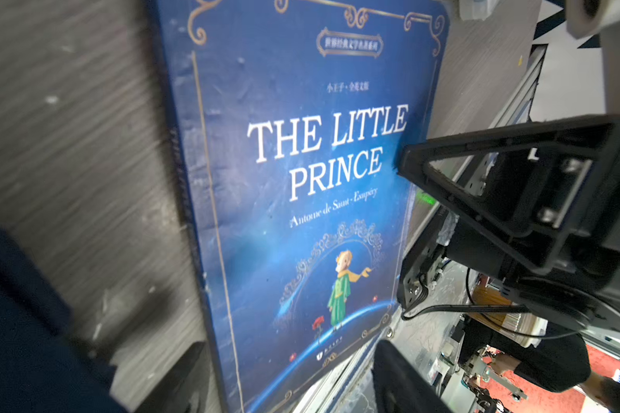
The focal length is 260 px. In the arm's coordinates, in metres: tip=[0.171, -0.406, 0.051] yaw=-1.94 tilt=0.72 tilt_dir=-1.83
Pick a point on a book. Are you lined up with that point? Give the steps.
Book: pixel (300, 73)
Going straight down, the gripper lands at: (236, 308)
Gap right in the image ≈ 0.032 m
Gap up in the image ≈ 0.090 m
Image right, in the arm's axes = (cos(yaw), sin(yaw)) = (cos(-1.94), sin(-1.94)) = (-0.361, -0.933)
Image up, in the arm's axes = (-sin(yaw), cos(yaw)) = (0.933, -0.361)
Move = gap right × image right + gap up × image up = 0.032 × (-0.361, -0.933) + 0.090 × (0.933, -0.361) = (0.072, -0.062) m
Goal = tip + move = (0.171, -0.406) + (0.072, -0.062) = (0.243, -0.468) m
Length of the move = √(0.072² + (-0.062)²) = 0.095 m
Lined up (within 0.02 m)? 0.095 ≥ 0.02, so no
